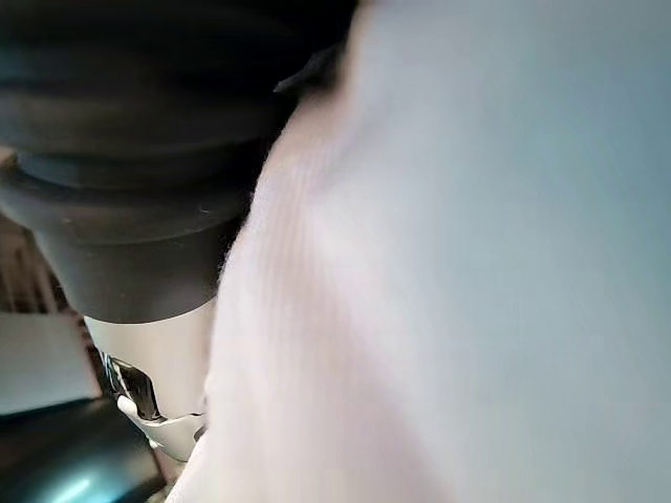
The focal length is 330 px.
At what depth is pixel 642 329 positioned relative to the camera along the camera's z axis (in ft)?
0.229

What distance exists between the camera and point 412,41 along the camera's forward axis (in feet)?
0.268

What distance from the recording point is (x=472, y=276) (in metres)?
0.082

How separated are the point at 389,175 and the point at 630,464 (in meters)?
0.083

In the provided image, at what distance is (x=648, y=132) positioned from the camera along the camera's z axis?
71mm

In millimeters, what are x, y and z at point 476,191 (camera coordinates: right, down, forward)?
(39, -19, 84)

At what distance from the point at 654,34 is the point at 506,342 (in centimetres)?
7.0

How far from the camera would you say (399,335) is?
87 mm

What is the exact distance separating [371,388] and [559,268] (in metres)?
0.054

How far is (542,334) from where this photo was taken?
0.250ft

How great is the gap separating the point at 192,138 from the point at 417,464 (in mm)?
103

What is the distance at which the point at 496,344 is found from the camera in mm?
80

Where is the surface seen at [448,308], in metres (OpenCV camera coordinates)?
(0.032, 0.010, 0.083)

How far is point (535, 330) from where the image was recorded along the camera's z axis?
7.7 centimetres

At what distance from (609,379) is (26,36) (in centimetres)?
13.8

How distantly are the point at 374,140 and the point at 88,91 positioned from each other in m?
0.068

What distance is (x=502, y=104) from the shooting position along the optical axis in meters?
0.076

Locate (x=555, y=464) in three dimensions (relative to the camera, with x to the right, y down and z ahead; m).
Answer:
(0.051, 0.043, 0.073)
